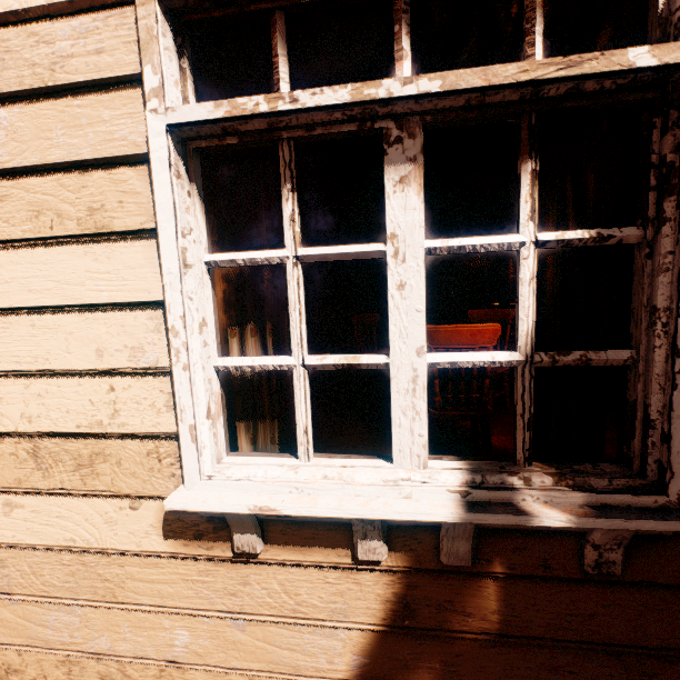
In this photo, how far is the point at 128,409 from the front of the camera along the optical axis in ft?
3.82

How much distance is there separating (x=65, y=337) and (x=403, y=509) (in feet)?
3.91

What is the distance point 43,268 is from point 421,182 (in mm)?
1208

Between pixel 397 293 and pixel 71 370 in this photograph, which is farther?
pixel 71 370

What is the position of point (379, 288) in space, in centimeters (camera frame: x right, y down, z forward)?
(101, -134, 912)

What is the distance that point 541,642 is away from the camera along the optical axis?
1075mm

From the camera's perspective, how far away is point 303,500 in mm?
1050

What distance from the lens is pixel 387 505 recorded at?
101cm

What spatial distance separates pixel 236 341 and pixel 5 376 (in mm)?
795

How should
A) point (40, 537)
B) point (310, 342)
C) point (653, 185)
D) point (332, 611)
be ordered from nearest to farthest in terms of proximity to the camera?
point (653, 185), point (332, 611), point (40, 537), point (310, 342)

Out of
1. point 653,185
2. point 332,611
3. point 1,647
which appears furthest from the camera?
point 1,647

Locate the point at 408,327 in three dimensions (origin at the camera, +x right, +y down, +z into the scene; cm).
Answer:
(20, -4, 105)

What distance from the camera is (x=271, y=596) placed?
3.90 ft

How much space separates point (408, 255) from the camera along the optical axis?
102 cm

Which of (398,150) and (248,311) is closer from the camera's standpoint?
(398,150)

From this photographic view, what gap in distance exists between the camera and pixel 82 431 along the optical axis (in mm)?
1192

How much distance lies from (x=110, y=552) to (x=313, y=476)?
0.82 meters

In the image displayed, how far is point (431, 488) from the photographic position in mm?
1024

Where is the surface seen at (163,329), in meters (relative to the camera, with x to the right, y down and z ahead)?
(-0.55, -0.03, 1.11)

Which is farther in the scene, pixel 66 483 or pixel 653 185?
pixel 66 483

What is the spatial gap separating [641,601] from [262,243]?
5.15 ft

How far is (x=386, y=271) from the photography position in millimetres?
12639

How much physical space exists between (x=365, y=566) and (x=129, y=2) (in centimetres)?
180
